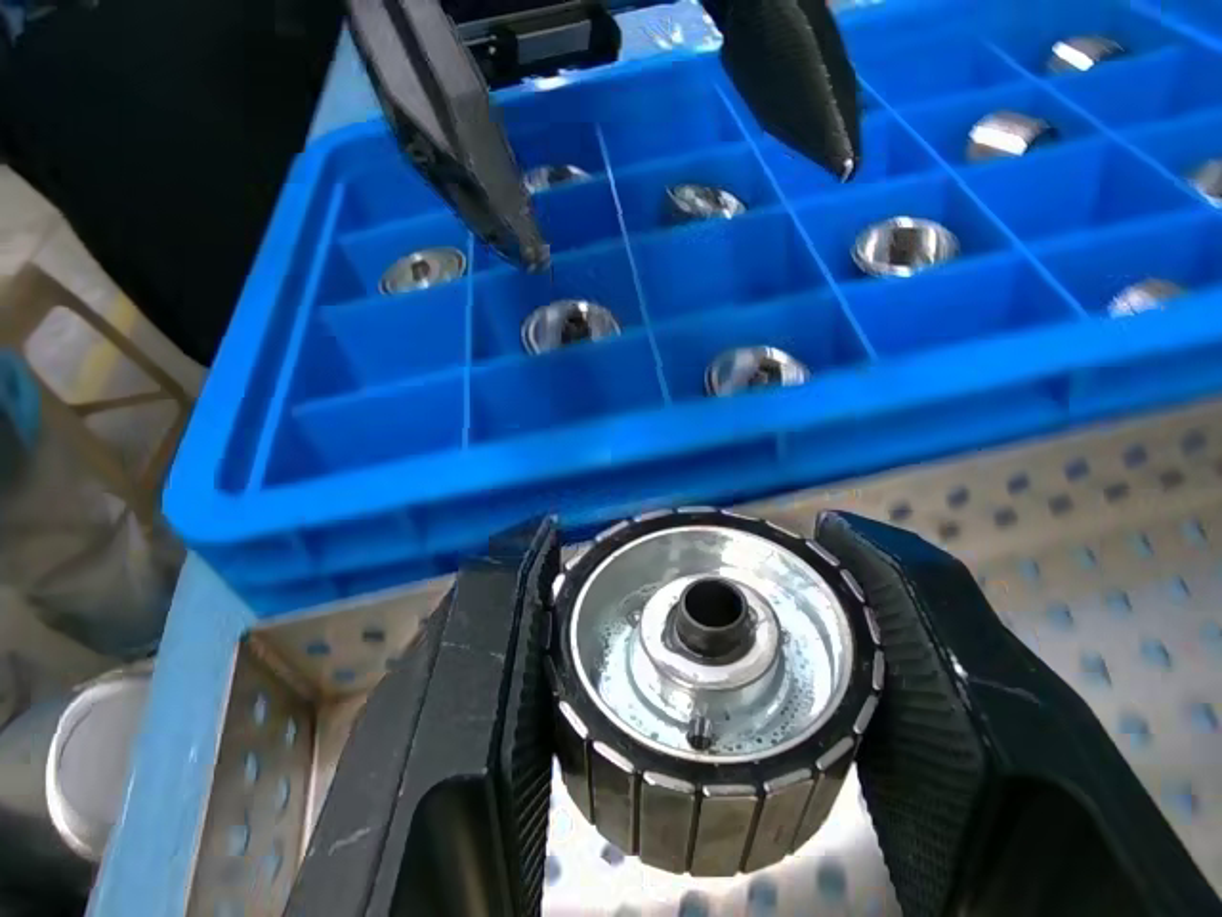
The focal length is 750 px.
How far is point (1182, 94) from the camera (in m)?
0.26
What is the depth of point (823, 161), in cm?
13.4
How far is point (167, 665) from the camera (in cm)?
21.9
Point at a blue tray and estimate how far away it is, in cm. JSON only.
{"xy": [375, 430], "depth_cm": 21.8}
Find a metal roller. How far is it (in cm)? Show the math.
Location: (718, 658)
Edges: (707, 876), (723, 513)
Size in pixels = sqrt((723 - 707)**2 + (876 - 513)**2) = 363 px
True size ~ 3.8 cm
Distance = focal length * true size / size in pixels = 750 * 3.8 / 363 = 7.9 cm
